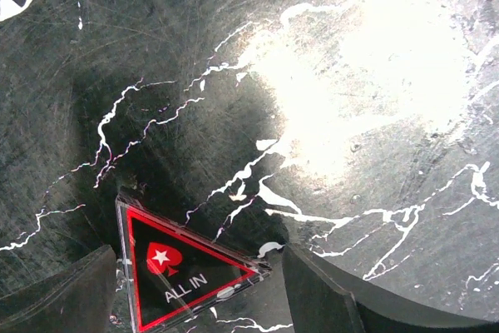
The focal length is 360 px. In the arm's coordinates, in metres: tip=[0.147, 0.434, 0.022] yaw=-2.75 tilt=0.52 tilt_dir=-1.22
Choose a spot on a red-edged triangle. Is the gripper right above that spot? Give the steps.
Red-edged triangle: at (180, 279)
Going straight down, the gripper lands at: (199, 249)
Error right in the picture ~ -0.009 m
Error up in the picture ~ -0.014 m
Picture right, in the arm's axes = (cos(yaw), sin(yaw)) = (cos(-2.75), sin(-2.75)) = (-0.924, -0.382)
Picture up, in the arm's axes = (-sin(yaw), cos(yaw)) = (0.382, -0.924)
Move = error right * picture right + error up * picture up = -0.009 * (-0.924, -0.382) + (-0.014) * (0.382, -0.924) = (0.003, 0.016) m
Target = tip + move = (0.147, 0.434) + (0.003, 0.016) = (0.150, 0.450) m
Length of the move = sqrt(0.003**2 + 0.016**2) = 0.016 m
Lined up (within 0.02 m)? 0.016 < 0.02, so yes
